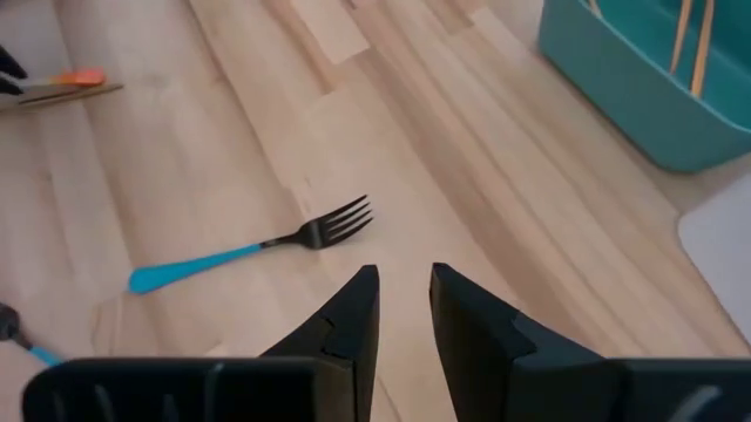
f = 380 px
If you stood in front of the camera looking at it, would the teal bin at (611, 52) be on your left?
Yes.
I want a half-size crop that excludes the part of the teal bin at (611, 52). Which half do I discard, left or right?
Right.
